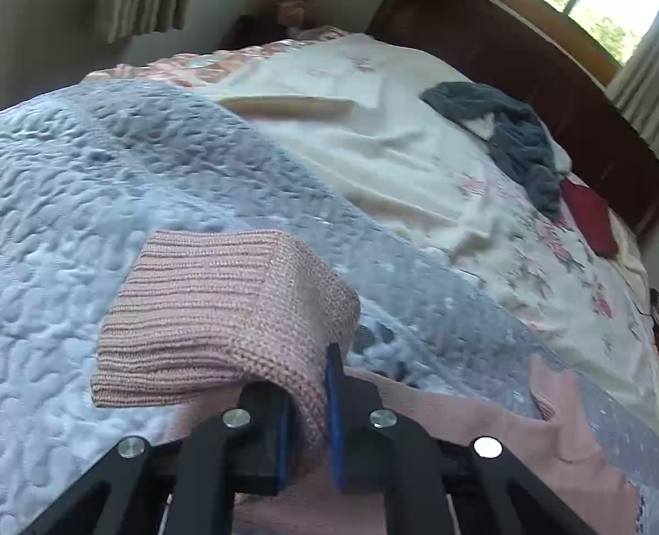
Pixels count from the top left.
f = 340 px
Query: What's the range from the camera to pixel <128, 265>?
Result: Maybe 23.3 cm.
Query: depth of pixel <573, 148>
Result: The camera is 125.6 cm from pixel <573, 148>.
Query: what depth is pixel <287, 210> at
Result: Maybe 38.3 cm.
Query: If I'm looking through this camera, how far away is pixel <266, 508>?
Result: Depth: 17.1 cm.
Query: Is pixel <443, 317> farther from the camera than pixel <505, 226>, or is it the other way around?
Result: Farther: pixel <505, 226>
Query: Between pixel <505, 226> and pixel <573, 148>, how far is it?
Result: Roughly 112.1 cm in a straight line.
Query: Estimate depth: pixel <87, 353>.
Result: Approximately 18.0 cm.
